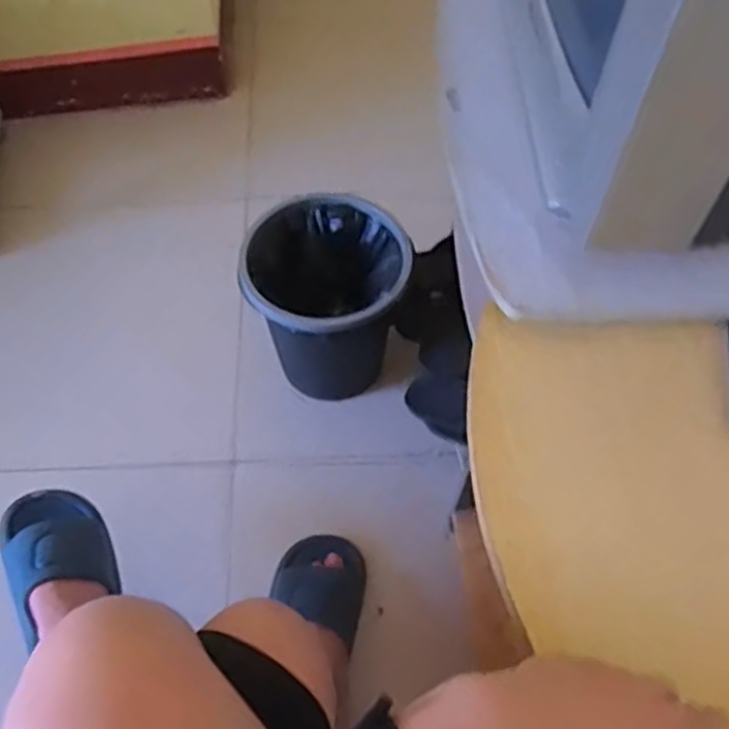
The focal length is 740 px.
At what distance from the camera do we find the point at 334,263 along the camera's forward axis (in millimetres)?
1119

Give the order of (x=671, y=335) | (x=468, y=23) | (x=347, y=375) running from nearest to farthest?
(x=671, y=335) → (x=468, y=23) → (x=347, y=375)

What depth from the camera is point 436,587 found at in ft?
3.320

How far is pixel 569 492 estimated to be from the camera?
24.63 inches

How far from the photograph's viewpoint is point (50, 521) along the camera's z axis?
34.78 inches

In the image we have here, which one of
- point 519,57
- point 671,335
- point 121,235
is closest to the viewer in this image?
point 671,335

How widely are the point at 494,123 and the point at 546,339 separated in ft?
0.796

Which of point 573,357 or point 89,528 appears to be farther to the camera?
point 89,528

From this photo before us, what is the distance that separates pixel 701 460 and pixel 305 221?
69.0cm

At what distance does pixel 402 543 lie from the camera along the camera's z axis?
1055mm

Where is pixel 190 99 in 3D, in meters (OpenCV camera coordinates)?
(-0.383, -0.579, 1.638)

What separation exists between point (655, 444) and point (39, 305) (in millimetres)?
1109

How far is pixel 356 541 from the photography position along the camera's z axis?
106.8 centimetres

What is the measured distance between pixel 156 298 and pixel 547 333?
87.5 centimetres

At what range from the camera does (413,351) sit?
1192 mm

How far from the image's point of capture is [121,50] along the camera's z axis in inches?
60.34

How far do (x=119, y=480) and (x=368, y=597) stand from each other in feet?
1.429

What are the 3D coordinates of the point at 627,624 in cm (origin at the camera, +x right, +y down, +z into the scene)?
(20.0, 19.9, 56.1)

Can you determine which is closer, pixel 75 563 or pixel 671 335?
pixel 671 335

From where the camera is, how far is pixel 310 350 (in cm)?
118.5

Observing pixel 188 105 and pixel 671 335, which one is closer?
pixel 671 335

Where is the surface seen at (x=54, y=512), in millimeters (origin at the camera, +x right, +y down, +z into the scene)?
(-385, 185, 892)

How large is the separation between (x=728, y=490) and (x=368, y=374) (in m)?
0.677
